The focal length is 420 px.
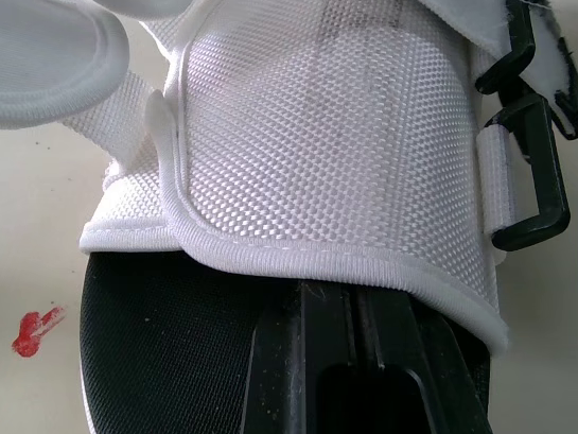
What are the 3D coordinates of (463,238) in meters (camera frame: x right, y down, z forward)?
(0.036, 0.004, 0.085)

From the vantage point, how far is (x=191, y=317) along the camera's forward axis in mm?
100

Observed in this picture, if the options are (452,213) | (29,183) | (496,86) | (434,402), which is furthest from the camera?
(29,183)

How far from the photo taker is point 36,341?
12.0cm

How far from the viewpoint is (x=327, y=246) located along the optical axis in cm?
7.0

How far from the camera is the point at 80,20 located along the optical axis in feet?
0.328

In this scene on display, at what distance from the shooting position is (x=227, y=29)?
113 millimetres

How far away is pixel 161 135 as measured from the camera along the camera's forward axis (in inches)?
4.09

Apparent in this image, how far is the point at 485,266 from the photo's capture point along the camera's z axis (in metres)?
0.088

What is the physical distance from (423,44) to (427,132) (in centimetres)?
2.4

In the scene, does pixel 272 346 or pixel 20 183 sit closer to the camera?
pixel 272 346

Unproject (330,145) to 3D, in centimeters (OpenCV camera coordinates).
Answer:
(0.8, -1.4, 8.1)

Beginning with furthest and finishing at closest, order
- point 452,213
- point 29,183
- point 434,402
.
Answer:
point 29,183, point 452,213, point 434,402

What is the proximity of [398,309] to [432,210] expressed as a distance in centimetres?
2.5

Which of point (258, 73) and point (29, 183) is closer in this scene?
point (258, 73)

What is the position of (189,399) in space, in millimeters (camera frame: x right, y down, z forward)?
(-21, 39, 90)

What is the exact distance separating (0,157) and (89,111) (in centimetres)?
9.6

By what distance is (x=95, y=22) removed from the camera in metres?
0.103

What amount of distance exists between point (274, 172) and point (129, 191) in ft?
0.167

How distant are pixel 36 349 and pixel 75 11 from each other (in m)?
0.091

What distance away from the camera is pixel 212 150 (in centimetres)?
9.3

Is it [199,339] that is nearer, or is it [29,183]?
[199,339]

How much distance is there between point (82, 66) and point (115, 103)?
0.013 meters
